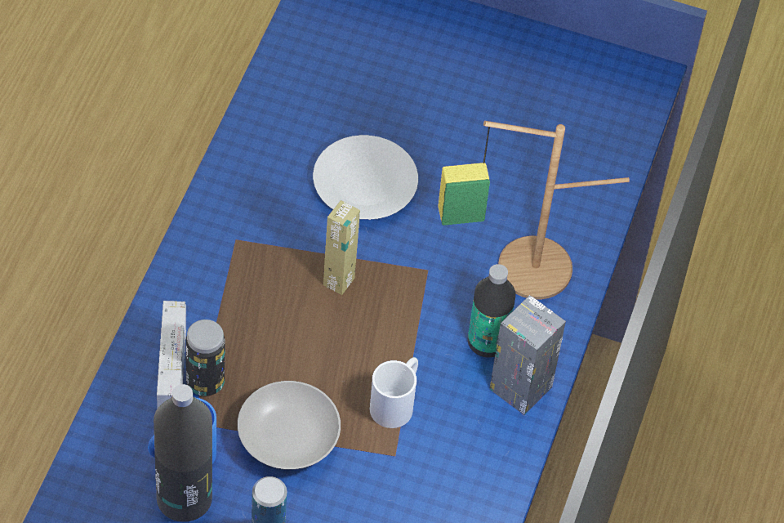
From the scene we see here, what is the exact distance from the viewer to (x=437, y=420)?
4082 millimetres

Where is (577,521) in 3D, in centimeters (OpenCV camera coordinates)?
(26.9, 37.6, 363.5)

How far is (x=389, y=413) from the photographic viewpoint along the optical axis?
403.3 cm

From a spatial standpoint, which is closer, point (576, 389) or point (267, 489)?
point (267, 489)

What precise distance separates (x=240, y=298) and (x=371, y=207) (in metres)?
0.291

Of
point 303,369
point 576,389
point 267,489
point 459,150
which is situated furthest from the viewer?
point 576,389

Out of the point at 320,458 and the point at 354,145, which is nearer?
the point at 320,458

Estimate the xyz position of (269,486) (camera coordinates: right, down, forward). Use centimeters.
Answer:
(-18.7, 34.4, 383.9)

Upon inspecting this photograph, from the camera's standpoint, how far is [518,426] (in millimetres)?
4084

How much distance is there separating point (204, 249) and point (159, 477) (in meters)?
0.519

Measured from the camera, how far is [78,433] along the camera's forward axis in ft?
13.218

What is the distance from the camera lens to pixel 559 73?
14.821 feet

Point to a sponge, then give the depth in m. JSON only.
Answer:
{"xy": [463, 194], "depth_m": 3.988}

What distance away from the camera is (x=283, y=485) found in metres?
3.844

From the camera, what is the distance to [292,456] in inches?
158.35

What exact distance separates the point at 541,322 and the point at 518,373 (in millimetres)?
104

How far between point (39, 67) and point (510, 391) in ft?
6.383

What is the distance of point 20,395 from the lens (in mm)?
5133
